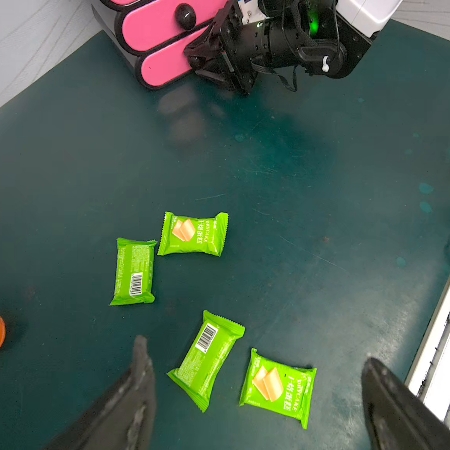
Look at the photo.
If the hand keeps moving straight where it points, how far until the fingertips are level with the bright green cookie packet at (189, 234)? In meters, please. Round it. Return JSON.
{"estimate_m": 0.23}

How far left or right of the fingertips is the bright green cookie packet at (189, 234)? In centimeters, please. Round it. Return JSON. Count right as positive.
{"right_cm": -9}

